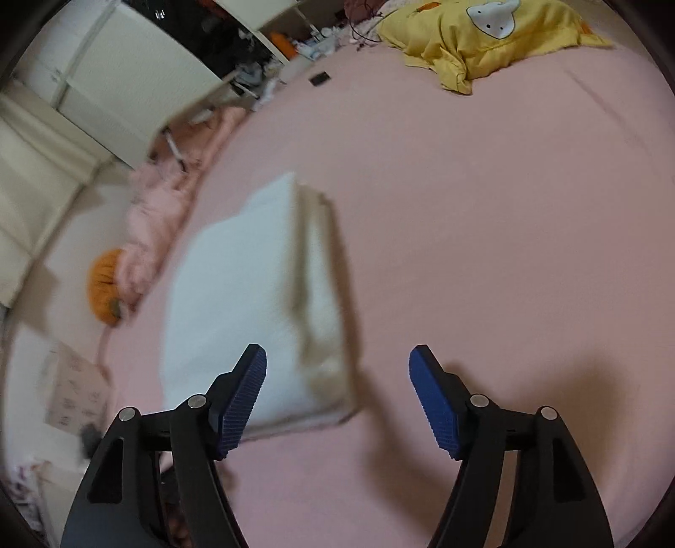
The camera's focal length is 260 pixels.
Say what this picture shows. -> A two-fingered gripper is held over a pink bed-like surface with a folded white cloth on it, a yellow garment at the far side and assorted clutter in the background.
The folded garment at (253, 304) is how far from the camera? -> 0.20m
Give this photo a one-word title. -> Bedding
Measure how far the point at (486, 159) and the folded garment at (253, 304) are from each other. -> 0.24m
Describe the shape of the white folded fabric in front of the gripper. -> It is roughly rectangular.
